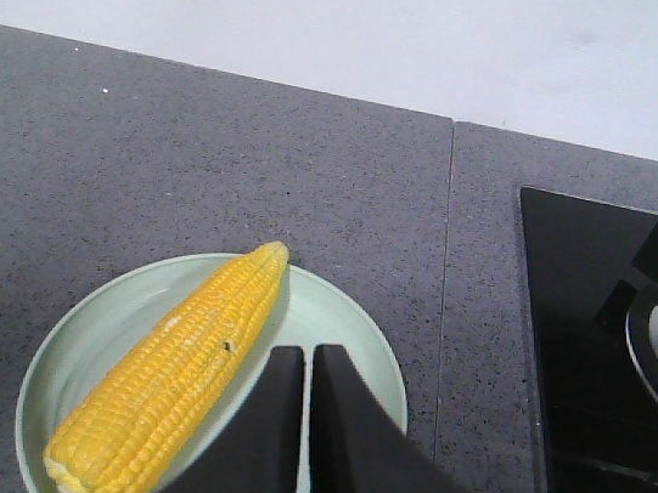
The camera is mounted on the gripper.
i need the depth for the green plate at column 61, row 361 32 cm
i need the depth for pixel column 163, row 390 28 cm
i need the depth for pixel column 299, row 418 9 cm
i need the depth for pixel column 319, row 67 60 cm
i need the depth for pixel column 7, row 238 40 cm
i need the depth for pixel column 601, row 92 57 cm
